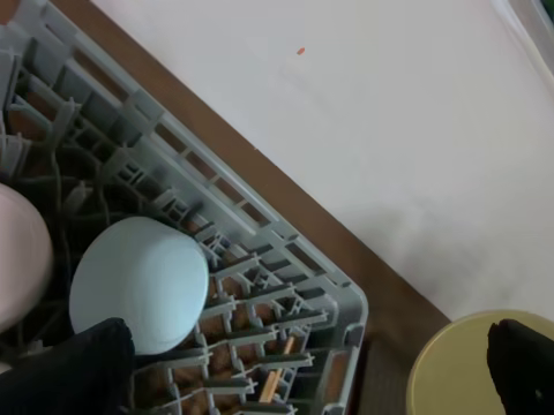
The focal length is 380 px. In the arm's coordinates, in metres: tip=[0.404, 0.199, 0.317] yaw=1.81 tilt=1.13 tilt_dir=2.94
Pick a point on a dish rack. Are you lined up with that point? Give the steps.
Dish rack: at (52, 126)
Spot straight below the gripper: (44, 387)
Error right in the image ≈ -0.063 m (measured in the arm's xy plane; from this camera angle, the point appears right of the landing spot)
Error up in the image ≈ 0.221 m
Image right, in the arm's axes = (cos(yaw), sin(yaw)) = (cos(1.81), sin(1.81)) = (-0.237, 0.972)
Image up, in the arm's axes = (-sin(yaw), cos(yaw)) = (-0.972, -0.237)
Move = error right · image right + error up · image up = -0.063 · (-0.237, 0.972) + 0.221 · (-0.972, -0.237) = (-0.200, -0.114) m
Target = tip + move = (0.404, 0.199) + (-0.200, -0.114) = (0.204, 0.085) m
Distance to move = √((-0.200)² + (-0.114)²) = 0.230 m
Lined up (within 0.02 m)? 0.230 ≥ 0.02, so no
